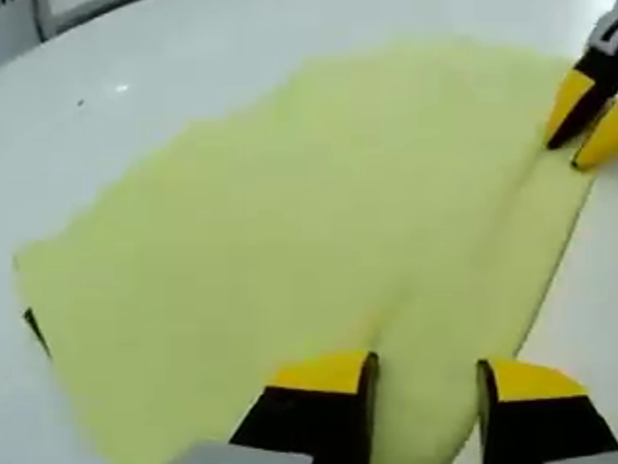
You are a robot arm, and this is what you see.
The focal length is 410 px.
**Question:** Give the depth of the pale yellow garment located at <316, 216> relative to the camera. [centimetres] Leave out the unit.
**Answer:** 18

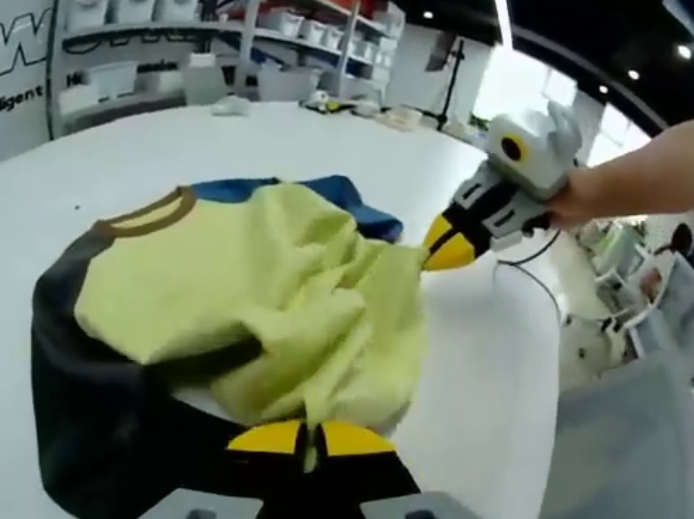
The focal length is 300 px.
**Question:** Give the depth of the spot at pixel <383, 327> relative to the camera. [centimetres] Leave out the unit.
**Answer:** 22

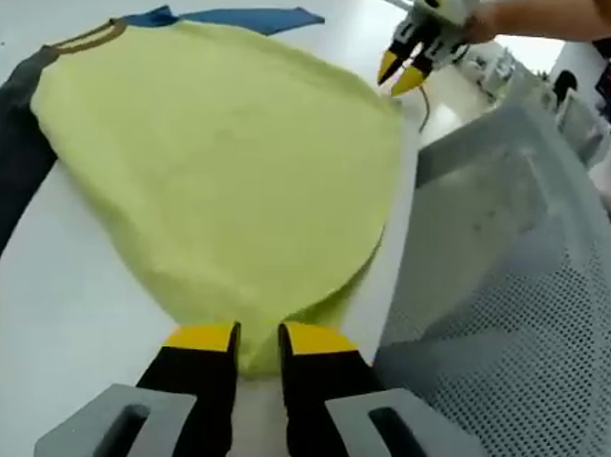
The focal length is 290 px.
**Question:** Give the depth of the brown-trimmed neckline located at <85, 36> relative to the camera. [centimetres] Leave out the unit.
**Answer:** 24

